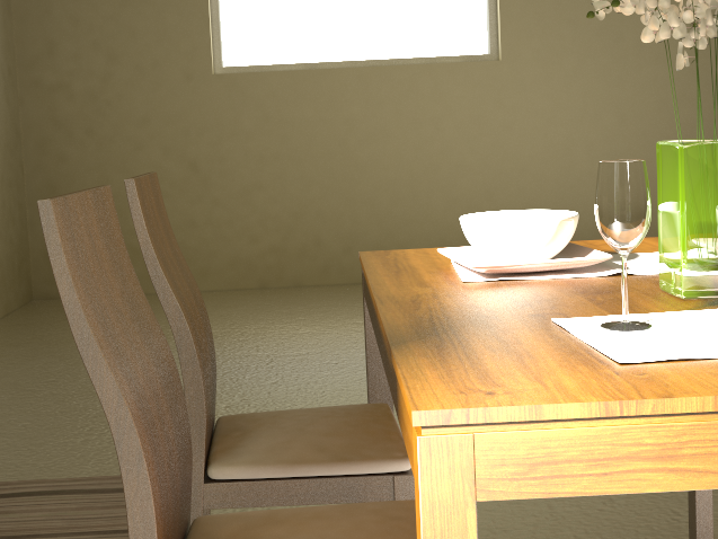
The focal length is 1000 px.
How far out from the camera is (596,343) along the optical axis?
131 cm

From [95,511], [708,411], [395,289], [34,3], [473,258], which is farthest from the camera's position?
[34,3]

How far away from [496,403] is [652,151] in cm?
641

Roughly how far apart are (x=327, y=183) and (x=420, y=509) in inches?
238

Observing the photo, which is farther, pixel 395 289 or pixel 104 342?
pixel 395 289

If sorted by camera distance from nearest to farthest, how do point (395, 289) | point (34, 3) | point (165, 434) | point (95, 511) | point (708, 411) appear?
1. point (708, 411)
2. point (165, 434)
3. point (395, 289)
4. point (95, 511)
5. point (34, 3)

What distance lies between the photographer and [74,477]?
3292 millimetres

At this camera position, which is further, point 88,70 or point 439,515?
point 88,70

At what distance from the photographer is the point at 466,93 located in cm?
700

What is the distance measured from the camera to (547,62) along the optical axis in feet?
22.9

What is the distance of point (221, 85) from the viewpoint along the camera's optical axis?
6.92 meters

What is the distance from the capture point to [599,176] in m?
1.38

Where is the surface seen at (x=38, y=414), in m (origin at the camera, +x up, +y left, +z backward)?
(-0.59, 1.30, -4.07)

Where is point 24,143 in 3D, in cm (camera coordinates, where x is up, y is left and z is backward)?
(88, 235, -692)

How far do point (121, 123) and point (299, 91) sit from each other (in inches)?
50.0

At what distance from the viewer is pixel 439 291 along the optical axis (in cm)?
180

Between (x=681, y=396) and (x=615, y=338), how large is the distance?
10.8 inches

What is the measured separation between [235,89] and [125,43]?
0.82 meters

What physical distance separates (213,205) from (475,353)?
19.3ft

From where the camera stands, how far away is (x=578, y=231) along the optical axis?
7.16 m

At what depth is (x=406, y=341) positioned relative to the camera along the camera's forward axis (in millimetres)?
1395

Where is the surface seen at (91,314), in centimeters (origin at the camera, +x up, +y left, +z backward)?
(-6, 34, -128)

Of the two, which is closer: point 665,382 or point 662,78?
point 665,382
